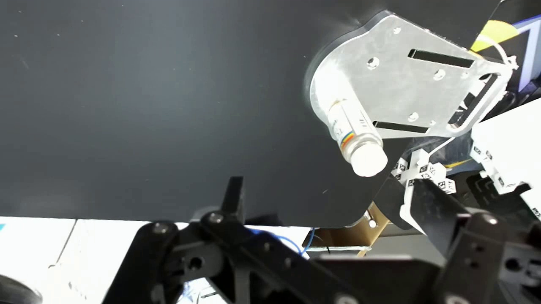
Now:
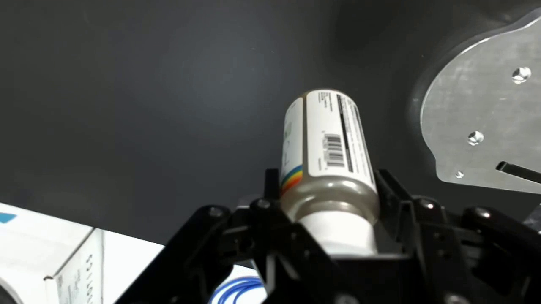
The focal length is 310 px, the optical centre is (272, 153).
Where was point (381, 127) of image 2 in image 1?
[287, 109]
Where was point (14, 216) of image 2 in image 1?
[4, 224]
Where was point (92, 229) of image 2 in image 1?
[75, 220]
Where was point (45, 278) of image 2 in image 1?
[49, 267]
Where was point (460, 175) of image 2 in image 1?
hidden
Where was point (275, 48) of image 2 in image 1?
[192, 65]
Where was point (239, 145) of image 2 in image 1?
[181, 139]
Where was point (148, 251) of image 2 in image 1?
[128, 227]
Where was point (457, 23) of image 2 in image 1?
[324, 30]
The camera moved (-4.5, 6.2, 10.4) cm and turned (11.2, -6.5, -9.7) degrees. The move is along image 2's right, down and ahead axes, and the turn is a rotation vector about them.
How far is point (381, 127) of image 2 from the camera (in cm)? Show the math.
Match in image 1: (287, 109)
Lens distortion: small
Corrected for the turn = (287, 109) rotated by (-11.2, 6.5, 9.7) degrees = (324, 176)
Shift in x = 324 - 381 = -57 px
Pixels from centre = 324 - 272 = 52 px
Depth = (focal length * move right - pixels from centre * move ahead) / shift = (310 * (-4.5) - 52 * 10.4) / (-57) = (-1395 - 540.8) / (-57) = -1935.8 / (-57) = 34.0 cm
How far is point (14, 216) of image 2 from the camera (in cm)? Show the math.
Match in image 1: (4, 224)
Lens distortion: small
Corrected for the turn = (4, 224) rotated by (-11.2, 6.5, 9.7) degrees = (37, 239)
Shift in x = 37 - 14 = 23 px
Pixels from centre = 37 - 272 = -235 px
Depth = (focal length * move right - pixels from centre * move ahead) / shift = (310 * (-4.5) - (-235) * 10.4) / 23 = (-1395 - (-2444)) / 23 = 1049 / 23 = 45.6 cm
